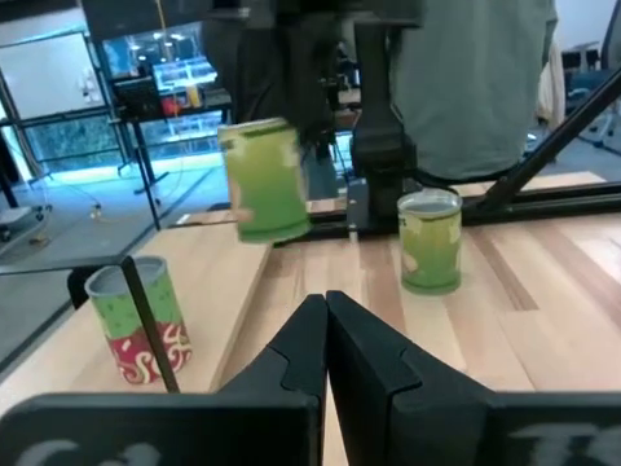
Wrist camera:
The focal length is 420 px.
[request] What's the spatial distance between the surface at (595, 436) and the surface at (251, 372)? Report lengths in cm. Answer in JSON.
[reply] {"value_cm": 4.3}
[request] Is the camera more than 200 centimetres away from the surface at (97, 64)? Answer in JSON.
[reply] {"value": true}
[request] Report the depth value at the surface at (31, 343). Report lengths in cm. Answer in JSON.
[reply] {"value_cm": 192.3}
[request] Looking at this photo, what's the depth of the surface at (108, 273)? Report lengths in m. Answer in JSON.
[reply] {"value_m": 0.328}
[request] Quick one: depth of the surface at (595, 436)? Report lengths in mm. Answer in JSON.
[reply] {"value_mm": 38}
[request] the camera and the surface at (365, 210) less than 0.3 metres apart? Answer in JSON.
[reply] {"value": false}
